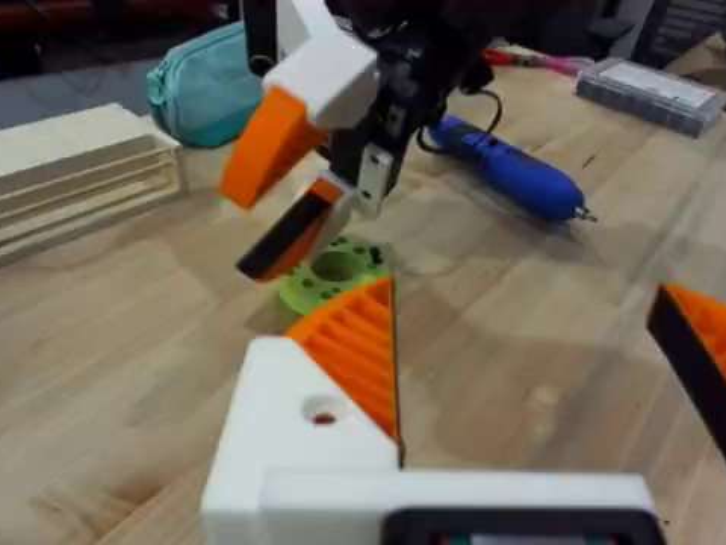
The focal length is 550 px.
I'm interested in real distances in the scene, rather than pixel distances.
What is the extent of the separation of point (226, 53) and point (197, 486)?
46.1 cm

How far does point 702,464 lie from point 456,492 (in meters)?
0.315

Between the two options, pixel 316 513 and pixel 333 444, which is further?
pixel 333 444

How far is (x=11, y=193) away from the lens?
1.449 feet

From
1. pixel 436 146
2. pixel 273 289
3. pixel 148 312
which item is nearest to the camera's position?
pixel 148 312

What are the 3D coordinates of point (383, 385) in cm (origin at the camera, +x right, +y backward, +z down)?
(0.6, -14.4, 3.0)

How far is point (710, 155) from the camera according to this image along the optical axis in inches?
27.17

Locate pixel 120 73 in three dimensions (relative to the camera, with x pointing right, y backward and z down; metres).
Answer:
(-0.636, -1.498, -0.523)

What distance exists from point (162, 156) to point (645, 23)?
5.079ft

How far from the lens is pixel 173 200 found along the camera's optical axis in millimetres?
518

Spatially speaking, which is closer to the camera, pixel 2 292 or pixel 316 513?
pixel 316 513

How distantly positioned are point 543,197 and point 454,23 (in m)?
0.226

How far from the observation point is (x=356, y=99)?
0.308 metres

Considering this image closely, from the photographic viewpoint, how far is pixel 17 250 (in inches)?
17.21

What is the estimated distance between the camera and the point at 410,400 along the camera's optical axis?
1.169 feet

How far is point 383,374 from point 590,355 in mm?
301

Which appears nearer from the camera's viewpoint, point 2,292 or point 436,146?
point 2,292

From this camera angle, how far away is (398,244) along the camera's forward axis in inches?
19.31

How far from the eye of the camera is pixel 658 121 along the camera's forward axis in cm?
75.4

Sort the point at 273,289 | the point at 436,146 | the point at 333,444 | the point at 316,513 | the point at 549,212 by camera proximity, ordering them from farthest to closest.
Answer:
the point at 436,146 → the point at 549,212 → the point at 273,289 → the point at 333,444 → the point at 316,513

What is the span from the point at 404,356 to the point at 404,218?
0.176 metres

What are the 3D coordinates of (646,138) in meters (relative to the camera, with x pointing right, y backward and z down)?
(0.378, -0.713, -0.178)

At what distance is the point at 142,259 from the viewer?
45.1cm
